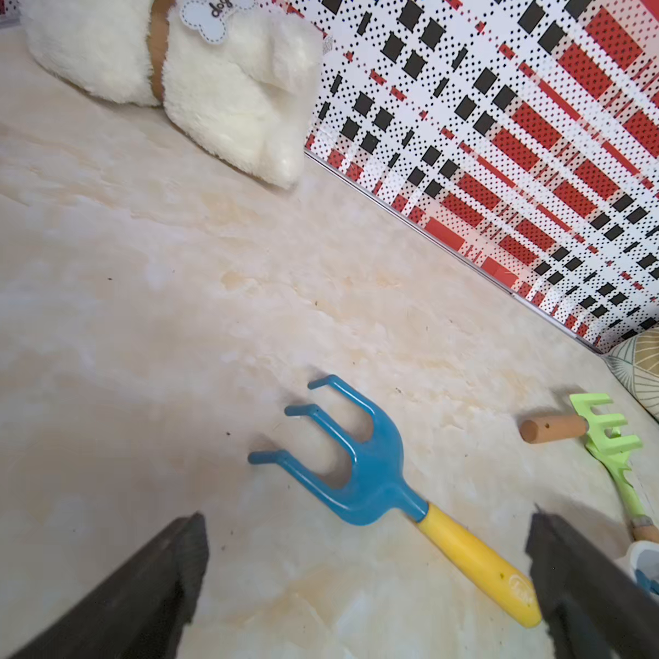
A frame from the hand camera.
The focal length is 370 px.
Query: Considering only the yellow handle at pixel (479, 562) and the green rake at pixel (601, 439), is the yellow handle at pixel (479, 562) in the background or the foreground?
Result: the foreground
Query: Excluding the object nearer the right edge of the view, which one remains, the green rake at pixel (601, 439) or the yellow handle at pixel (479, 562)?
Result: the yellow handle
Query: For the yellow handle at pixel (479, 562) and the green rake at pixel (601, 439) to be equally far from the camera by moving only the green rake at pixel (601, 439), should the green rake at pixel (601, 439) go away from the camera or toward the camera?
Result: toward the camera
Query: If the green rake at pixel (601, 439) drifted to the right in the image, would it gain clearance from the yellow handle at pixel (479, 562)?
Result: yes
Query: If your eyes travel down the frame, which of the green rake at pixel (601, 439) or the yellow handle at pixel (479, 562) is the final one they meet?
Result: the yellow handle
